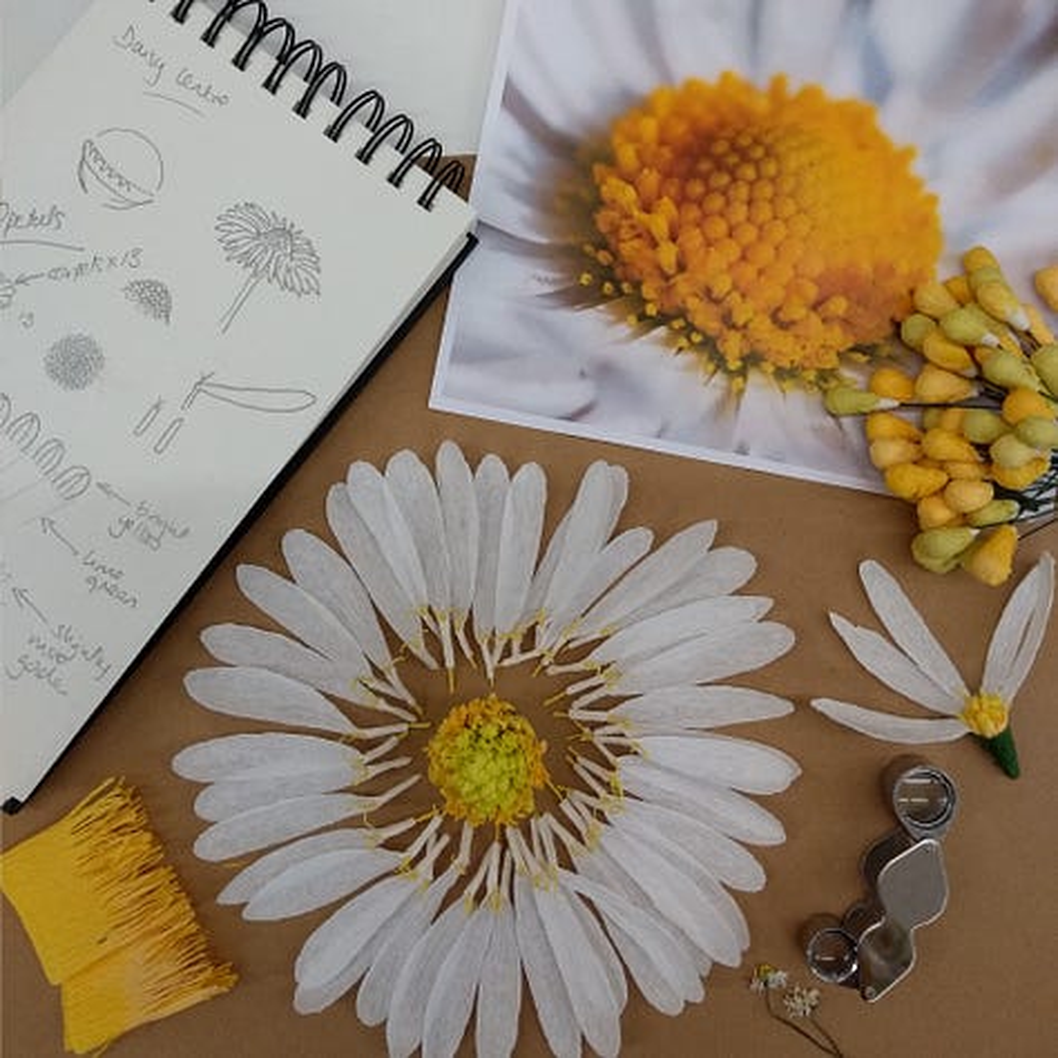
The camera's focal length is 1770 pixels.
Q1. What distance is pixel (10, 335) from the camera at?
A. 1019 mm
B. 1962 mm
C. 529 mm
D. 3779 mm
A1. C

Q2. Is the camera more than 200 mm away from the paper daisy flower at (940, 672)?
A. No
B. Yes
A2. B

Q3. need distance the paper daisy flower at (940, 672) to the metal tool at (891, 887)
A. 68 mm
B. 43 mm
C. 106 mm
D. 167 mm
A3. A

Q4. The white paper petal at (699, 708) is how far from the camera?
A. 54 mm
B. 116 mm
C. 251 mm
D. 541 mm
A4. D

Q5. Please estimate how far pixel (103, 27) lies from the white paper petal at (699, 708).
A. 599 mm
B. 274 mm
A5. B

Q6. Along the viewing direction, how far away is the metal tool?
A. 541 mm
B. 985 mm
A6. A

Q7. What depth would a depth sensor at the camera report for pixel (103, 27)?
A. 767 mm
B. 534 mm
A7. B

Q8. Find the distance between pixel (362, 454) and the camera.
A. 132 mm
B. 270 mm
C. 65 mm
D. 550 mm
A8. D

